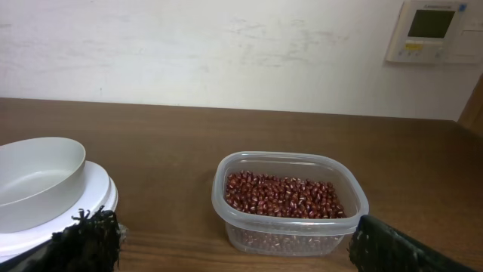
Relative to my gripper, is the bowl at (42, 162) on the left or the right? left
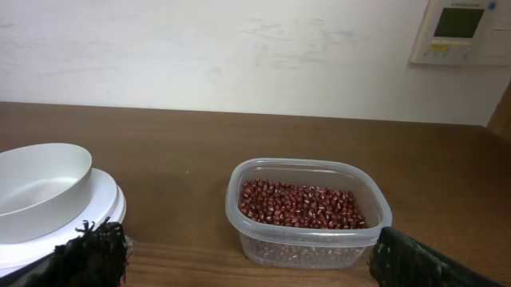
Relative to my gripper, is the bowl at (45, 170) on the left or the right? left
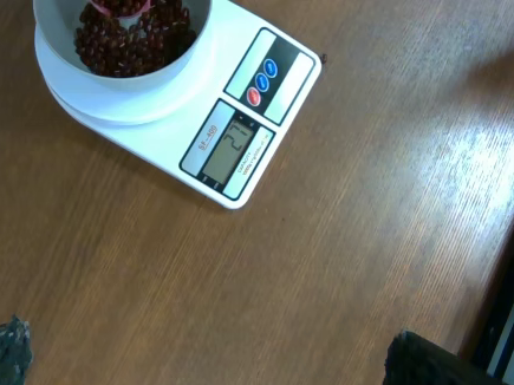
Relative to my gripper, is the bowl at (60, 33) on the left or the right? left
